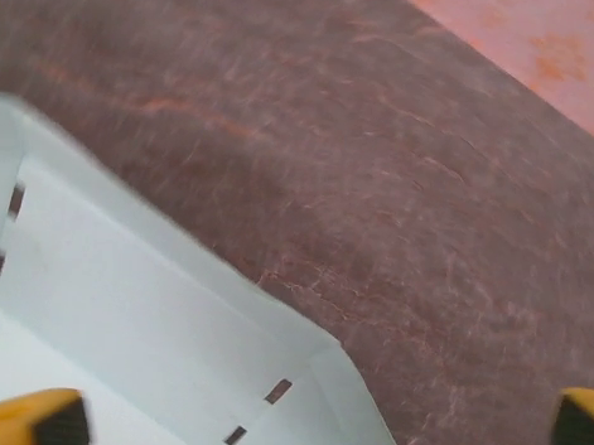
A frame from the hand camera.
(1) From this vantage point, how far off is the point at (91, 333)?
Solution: 26.0 centimetres.
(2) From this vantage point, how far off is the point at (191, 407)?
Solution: 25.6 centimetres.
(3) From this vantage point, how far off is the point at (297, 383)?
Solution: 21.5 centimetres.
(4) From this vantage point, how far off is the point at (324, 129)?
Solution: 39.6 centimetres.
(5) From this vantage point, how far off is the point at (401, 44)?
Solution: 45.9 centimetres.
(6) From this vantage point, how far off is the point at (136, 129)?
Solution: 36.4 centimetres.
